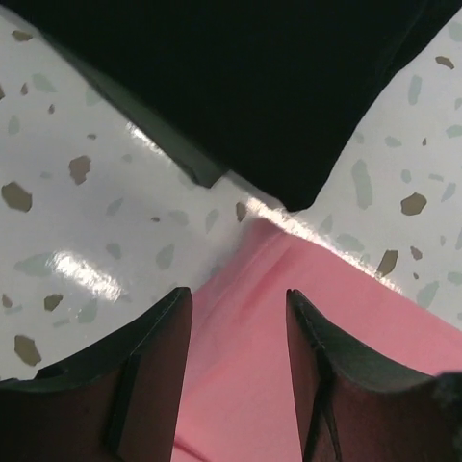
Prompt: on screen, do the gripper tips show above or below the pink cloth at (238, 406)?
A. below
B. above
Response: B.

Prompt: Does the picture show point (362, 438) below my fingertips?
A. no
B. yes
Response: B.

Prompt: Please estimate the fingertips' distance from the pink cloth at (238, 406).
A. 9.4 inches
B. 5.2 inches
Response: B.

